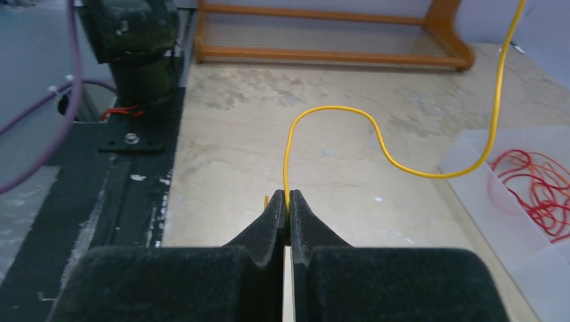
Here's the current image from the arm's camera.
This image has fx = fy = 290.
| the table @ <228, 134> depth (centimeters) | 36.8 |
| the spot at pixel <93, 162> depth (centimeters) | 30.7 |
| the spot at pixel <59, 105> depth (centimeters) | 35.5 |
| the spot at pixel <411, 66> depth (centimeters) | 53.5 |
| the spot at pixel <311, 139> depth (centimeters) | 38.0 |
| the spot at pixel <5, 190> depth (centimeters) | 24.0 |
